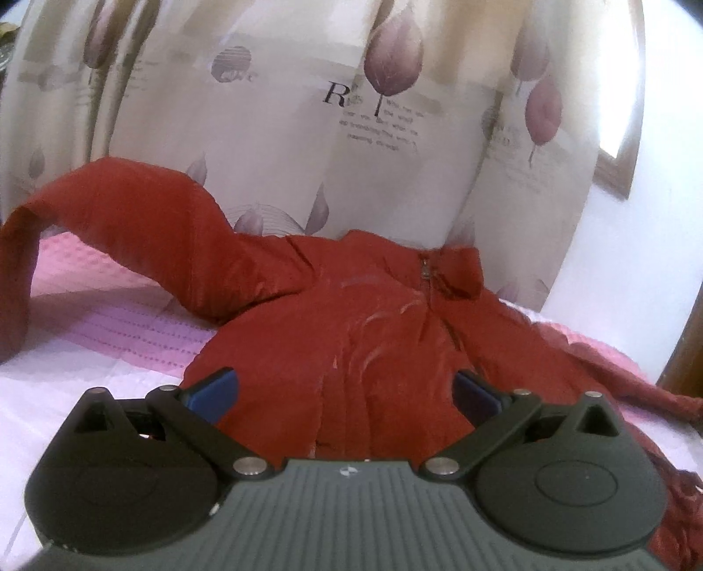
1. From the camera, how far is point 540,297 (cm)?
Estimated at 62.1 cm.
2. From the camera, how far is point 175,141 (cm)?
It's 48.4 cm away.
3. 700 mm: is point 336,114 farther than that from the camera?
No
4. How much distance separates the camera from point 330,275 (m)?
Roughly 0.375 m.
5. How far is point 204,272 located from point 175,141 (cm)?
Approximately 39.0 cm.
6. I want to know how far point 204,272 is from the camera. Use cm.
Somewhere near 26.0 cm.
